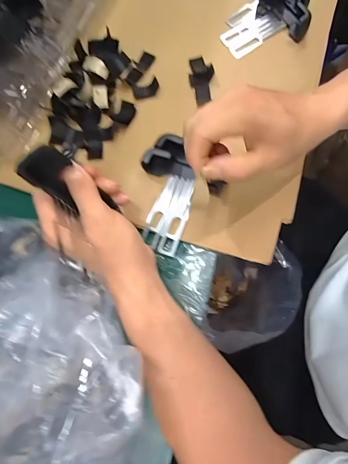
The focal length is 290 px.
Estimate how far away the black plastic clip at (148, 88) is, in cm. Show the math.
Edge pixels: (133, 95), (159, 84)
True span ≈ 3.9 cm
Apparent span = √((159 - 133)² + (95 - 84)²) = 28 px
Distance = focal length × true span / apparent span = 290 × 3.9 / 28 = 40.4 cm
